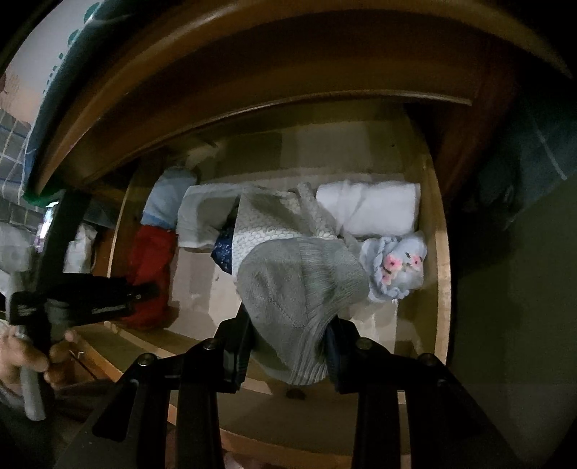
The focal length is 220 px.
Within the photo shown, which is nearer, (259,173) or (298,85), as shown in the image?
(298,85)

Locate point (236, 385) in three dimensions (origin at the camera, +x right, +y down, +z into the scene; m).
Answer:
(-0.018, 0.051, 0.066)

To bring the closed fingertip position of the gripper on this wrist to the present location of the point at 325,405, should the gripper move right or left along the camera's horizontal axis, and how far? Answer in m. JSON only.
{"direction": "right", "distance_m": 0.023}

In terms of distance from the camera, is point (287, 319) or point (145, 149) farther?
point (145, 149)

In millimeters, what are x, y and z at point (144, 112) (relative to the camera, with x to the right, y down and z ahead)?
(-88, -81, 97)

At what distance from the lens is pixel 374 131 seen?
23.1cm

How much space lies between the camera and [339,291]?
0.327ft

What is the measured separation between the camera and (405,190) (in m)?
0.151

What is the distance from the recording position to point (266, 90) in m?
0.094

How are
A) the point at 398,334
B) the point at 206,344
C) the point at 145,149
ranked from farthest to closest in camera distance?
the point at 398,334 → the point at 145,149 → the point at 206,344

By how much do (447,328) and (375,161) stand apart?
18.6 cm

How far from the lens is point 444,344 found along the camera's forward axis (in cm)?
10.4

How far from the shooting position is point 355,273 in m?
0.107

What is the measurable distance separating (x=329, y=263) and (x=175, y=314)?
0.233m

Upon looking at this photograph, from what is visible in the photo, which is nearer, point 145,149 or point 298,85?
point 298,85

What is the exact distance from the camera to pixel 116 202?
0.247 metres

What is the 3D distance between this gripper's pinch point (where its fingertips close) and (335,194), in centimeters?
9.5

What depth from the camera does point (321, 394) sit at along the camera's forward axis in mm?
126

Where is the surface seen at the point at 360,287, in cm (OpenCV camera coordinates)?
(3.7, 2.2, 10.6)

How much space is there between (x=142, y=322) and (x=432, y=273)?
29.4cm

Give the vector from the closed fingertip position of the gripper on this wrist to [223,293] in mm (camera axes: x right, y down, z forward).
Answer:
(-72, 18, 107)

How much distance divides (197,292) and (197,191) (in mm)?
121

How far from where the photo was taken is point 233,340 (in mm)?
84

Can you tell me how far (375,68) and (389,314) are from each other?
0.187 meters

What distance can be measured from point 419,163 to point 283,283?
0.141 meters

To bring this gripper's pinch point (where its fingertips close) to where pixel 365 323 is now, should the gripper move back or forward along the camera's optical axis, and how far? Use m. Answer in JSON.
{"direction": "forward", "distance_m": 0.055}

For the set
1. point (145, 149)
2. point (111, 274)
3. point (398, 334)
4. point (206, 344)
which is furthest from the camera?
point (111, 274)
